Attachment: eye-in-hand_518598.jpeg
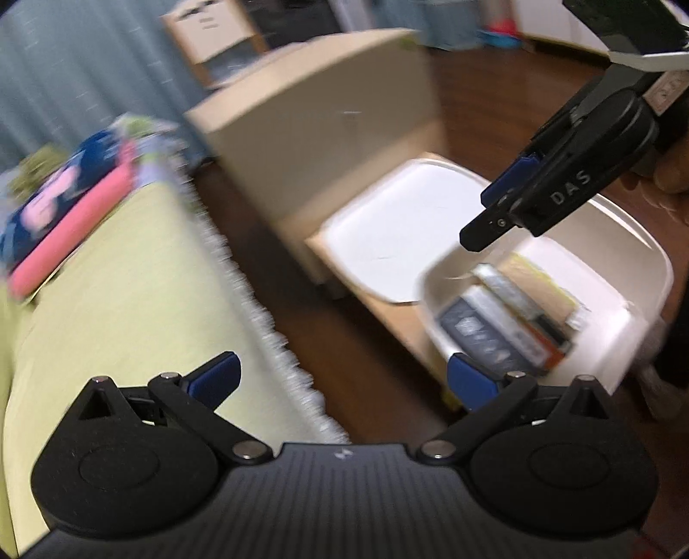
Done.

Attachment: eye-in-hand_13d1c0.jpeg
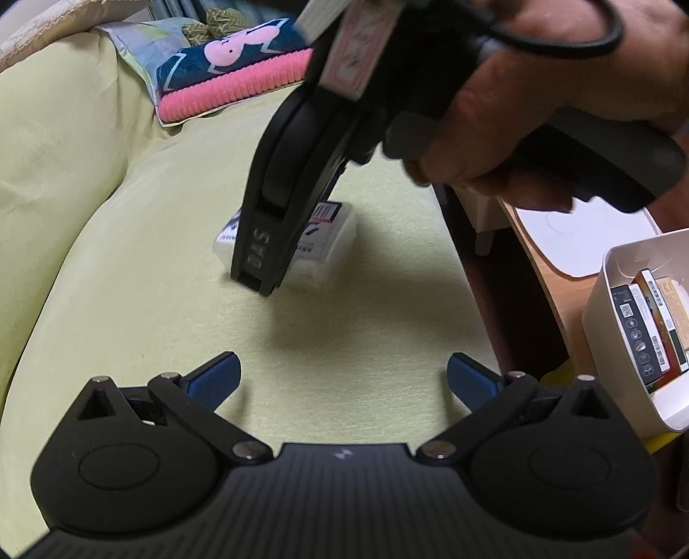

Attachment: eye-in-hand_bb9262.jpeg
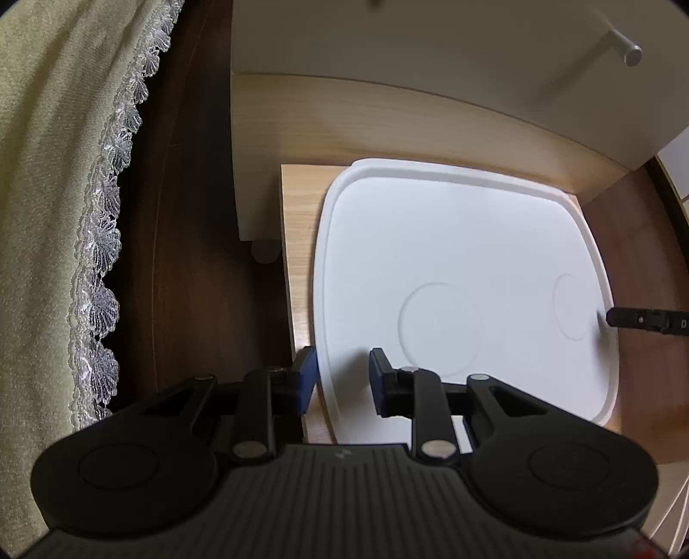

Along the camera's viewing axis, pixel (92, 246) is 8.5 inches out.
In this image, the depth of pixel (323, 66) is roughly 5.4 inches.
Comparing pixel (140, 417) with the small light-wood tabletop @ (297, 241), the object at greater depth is the small light-wood tabletop @ (297, 241).
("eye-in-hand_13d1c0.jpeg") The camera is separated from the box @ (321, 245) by 7.8 inches.
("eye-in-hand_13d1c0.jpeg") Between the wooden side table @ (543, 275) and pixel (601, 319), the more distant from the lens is the wooden side table @ (543, 275).
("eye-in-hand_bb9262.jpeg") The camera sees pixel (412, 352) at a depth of 7.0 inches.
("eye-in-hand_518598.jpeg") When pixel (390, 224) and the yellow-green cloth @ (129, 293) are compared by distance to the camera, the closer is the yellow-green cloth @ (129, 293).
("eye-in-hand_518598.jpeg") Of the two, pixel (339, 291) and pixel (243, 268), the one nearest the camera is pixel (339, 291).
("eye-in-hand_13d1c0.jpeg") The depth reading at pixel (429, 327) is 7.3 inches.
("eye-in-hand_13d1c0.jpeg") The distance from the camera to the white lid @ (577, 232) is 17.6 inches.
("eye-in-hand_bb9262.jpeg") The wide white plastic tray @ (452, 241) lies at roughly 8.2 inches from the camera.
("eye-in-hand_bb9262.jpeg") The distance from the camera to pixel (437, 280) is 7.7 inches.
